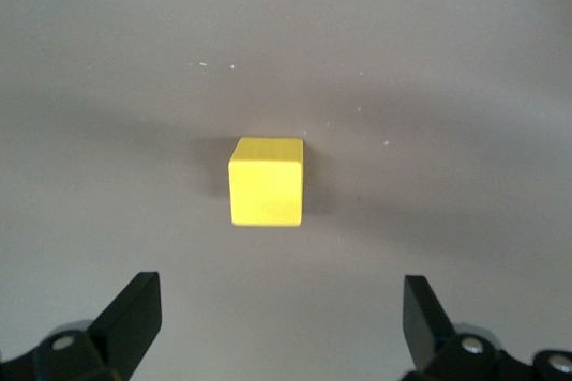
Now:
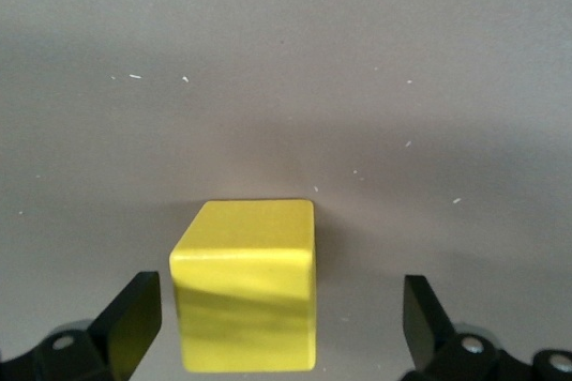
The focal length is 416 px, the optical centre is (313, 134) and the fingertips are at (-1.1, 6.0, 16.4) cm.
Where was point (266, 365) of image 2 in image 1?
[275, 221]
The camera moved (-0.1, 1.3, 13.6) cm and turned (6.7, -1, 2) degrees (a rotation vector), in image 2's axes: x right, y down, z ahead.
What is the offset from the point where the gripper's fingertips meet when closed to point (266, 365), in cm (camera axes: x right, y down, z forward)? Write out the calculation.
Same point in image 1: (275, 221)
Lens distortion: small
Without the rotation = (275, 221) rotated by (-6.7, 1, -2) degrees = (285, 274)
Shift in y = 274 − 365 = -91 px
Pixels from centre = 274 − 134 = 140 px
Depth = (focal length × move down − pixels from centre × move ahead) / shift = (416 × 1.3 − 140 × 13.6) / (-91) = (540.8 − 1904) / (-91) = -1363.2 / (-91) = 15.0 cm
Right of the camera = (x − centre x) × depth / focal length = (266 − 313) × 15.0 / 416 = -1.7 cm
Down from the camera = (y − centre y) × depth / focal length = (365 − 134) × 15.0 / 416 = 8.3 cm
Offset = (right, down, depth) − fingertips = (-1.7, 8.3, 15.0) − (-1.1, 6.0, 16.4) = (-0.6, 2.3, -1.4) cm
Between the fingers? no
